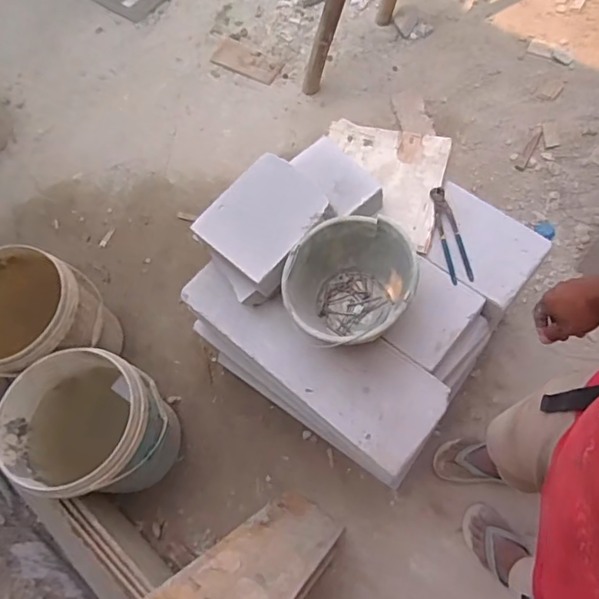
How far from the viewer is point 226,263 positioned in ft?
3.559

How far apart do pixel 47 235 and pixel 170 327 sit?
0.562 metres

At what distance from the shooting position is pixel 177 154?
73.77 inches

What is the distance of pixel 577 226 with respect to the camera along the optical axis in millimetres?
1546

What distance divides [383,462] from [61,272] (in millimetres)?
937

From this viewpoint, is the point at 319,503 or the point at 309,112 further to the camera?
the point at 309,112

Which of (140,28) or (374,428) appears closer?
(374,428)

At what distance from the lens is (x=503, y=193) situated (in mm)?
1639

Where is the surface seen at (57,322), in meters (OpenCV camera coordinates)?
(-0.583, 0.056, 1.355)

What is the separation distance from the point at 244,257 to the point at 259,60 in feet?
4.153

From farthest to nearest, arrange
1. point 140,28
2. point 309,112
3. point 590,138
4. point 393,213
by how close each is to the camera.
1. point 140,28
2. point 309,112
3. point 590,138
4. point 393,213

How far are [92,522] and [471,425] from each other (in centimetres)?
94.2

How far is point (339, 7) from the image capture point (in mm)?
1547

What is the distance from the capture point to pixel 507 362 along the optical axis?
147.0cm

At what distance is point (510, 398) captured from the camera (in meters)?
1.382

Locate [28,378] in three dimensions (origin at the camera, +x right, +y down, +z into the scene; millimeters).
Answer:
(-604, 176, 1262)

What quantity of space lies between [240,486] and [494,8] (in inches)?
74.90

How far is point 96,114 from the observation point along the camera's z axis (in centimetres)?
202.9

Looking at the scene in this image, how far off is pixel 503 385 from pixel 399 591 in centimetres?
57.5

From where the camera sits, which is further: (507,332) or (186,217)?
(186,217)

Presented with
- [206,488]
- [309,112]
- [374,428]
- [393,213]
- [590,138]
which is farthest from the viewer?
[309,112]

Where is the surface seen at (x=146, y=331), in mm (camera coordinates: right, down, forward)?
(-424, 88, 1541)

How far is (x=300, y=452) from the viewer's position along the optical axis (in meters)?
1.424
